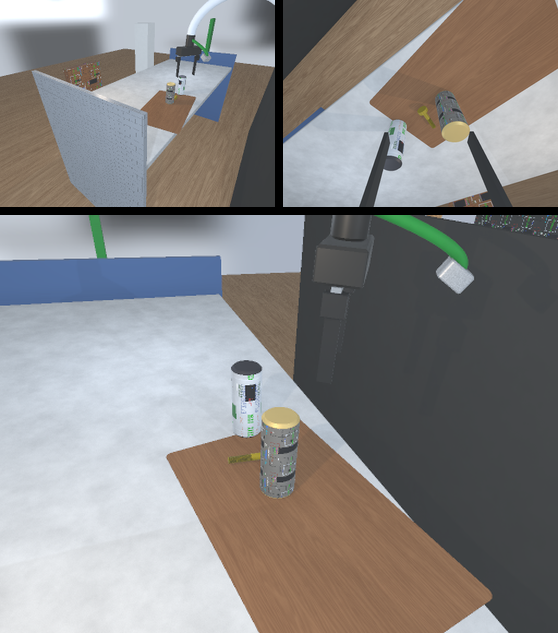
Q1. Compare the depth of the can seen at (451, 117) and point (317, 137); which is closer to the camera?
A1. The can seen at (451, 117), by the look of it.

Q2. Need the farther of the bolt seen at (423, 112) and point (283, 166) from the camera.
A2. Point (283, 166) lies farther out.

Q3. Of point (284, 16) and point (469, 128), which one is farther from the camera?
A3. I'd go with point (284, 16).

